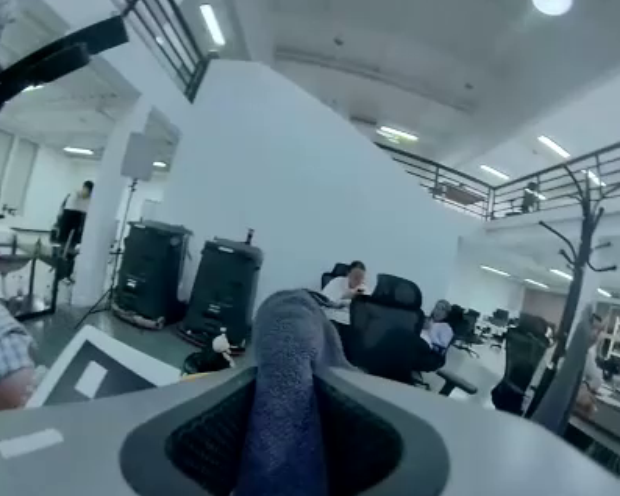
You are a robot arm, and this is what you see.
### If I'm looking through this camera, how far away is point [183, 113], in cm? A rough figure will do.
243 cm, roughly.

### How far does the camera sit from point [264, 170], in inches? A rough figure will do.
102 in from the camera.

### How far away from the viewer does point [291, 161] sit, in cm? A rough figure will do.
Around 262 cm.

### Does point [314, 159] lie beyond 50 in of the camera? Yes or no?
Yes.

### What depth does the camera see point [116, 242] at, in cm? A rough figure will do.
About 198 cm.

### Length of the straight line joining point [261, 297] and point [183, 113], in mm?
It comes to 2421 mm.

